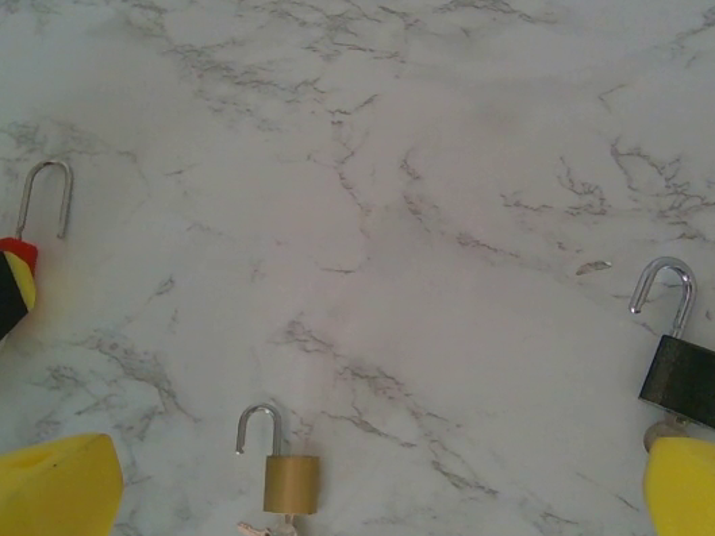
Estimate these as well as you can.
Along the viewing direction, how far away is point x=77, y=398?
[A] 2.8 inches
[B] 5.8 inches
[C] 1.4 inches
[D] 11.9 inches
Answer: [D] 11.9 inches
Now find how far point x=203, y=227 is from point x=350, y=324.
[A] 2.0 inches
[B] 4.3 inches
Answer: [B] 4.3 inches
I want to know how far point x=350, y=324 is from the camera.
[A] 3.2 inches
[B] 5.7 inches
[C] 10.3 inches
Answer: [C] 10.3 inches
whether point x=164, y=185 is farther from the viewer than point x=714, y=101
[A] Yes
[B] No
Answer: [A] Yes
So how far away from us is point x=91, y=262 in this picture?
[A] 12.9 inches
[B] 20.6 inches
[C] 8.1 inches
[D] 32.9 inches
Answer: [A] 12.9 inches
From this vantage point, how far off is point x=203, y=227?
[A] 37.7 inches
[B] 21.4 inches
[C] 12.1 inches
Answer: [C] 12.1 inches
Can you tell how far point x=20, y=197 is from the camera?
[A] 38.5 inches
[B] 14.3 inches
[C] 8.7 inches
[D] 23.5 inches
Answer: [B] 14.3 inches
